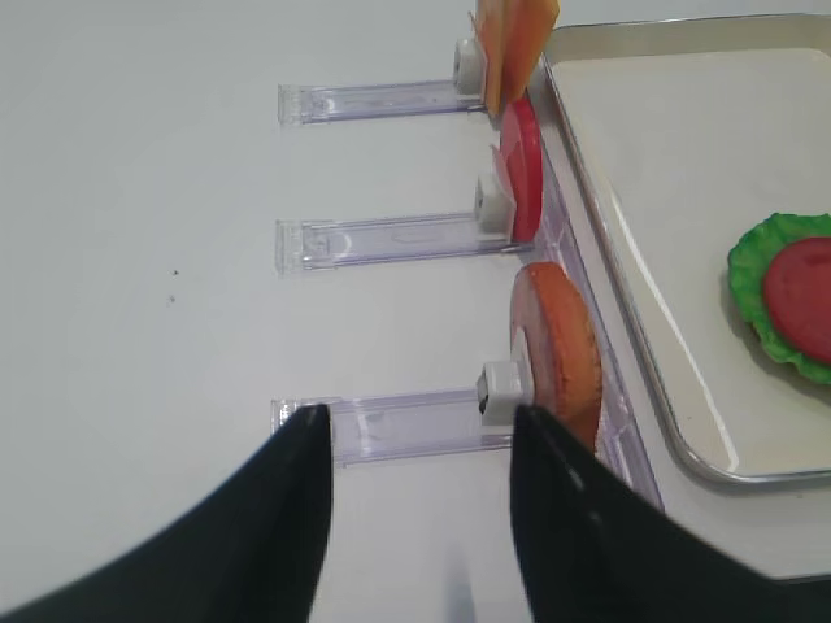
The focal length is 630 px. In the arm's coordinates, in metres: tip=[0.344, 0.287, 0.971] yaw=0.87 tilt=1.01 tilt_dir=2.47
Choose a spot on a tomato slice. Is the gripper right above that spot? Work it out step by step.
Tomato slice: pixel (522, 170)
Spot straight below the gripper: (436, 613)
Gap right in the picture ≈ 0.053 m
Gap up in the picture ≈ 0.207 m
Picture right, in the arm's axes = (cos(yaw), sin(yaw)) = (cos(0.87), sin(0.87)) = (0.645, 0.764)
Picture up, in the arm's axes = (-sin(yaw), cos(yaw)) = (-0.764, 0.645)
Move = gap right × picture right + gap up × picture up = 0.053 × (0.645, 0.764) + 0.207 × (-0.764, 0.645) = (-0.124, 0.174) m
Target = tip + move = (0.344, 0.287) + (-0.124, 0.174) = (0.220, 0.461) m
Distance to move = √((-0.124)² + 0.174²) = 0.214 m
Lined up (within 0.02 m)? 0.214 ≥ 0.02, so no
